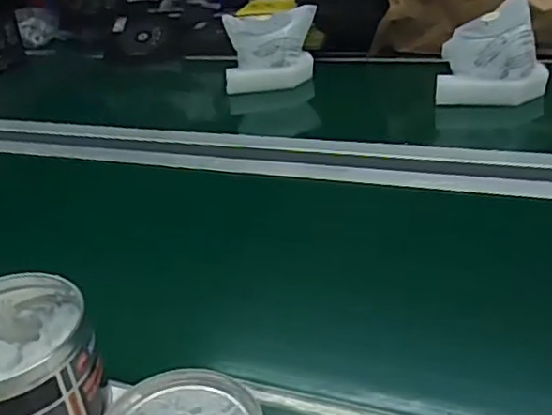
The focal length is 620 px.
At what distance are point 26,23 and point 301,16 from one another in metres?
0.81

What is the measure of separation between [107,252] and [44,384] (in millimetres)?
605

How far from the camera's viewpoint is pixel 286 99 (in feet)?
3.80

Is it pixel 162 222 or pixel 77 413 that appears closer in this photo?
pixel 77 413

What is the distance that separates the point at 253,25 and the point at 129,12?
46.2 cm

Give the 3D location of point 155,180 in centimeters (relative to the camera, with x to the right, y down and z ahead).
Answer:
(-19.7, -4.4, 99.4)

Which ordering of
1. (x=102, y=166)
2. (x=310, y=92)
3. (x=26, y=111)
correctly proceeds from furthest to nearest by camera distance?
(x=26, y=111)
(x=310, y=92)
(x=102, y=166)

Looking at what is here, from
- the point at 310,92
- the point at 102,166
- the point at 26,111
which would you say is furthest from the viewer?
the point at 26,111

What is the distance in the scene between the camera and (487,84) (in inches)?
39.22

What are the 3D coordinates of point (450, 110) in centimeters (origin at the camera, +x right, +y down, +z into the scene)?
(28.4, -15.8, 102.8)

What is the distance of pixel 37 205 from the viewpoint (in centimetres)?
100.9

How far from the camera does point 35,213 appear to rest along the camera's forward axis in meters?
1.02

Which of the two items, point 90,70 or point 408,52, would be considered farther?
point 90,70

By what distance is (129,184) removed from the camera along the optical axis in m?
0.98

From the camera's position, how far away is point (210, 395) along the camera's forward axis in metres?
0.51

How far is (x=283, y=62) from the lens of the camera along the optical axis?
114.0cm

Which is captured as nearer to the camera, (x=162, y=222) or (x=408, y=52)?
(x=162, y=222)

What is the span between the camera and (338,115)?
4.041 feet

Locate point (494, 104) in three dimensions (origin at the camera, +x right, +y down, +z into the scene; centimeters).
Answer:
(34.4, -16.2, 99.9)

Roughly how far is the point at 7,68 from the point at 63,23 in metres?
0.18

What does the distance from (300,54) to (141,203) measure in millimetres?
421

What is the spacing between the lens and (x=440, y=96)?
3.364 feet

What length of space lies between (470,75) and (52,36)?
1.13 metres
